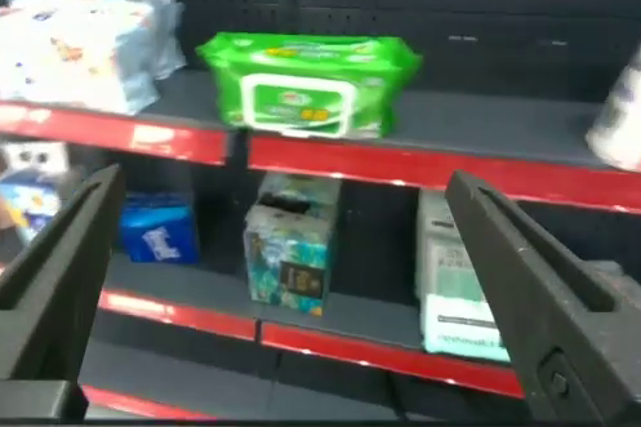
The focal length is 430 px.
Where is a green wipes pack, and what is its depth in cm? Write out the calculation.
Position in the image: (306, 81)
Opposite edges: (216, 83), (402, 88)
Apparent size = √((402 − 216)² + (88 − 83)²) = 186 px
Physical size ≈ 19.3 cm
Distance = focal length × physical size ÷ apparent size = 430 × 19.3 ÷ 186 = 44.6 cm
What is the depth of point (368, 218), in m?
0.93
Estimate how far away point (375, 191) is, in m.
0.88
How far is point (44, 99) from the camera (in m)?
0.56
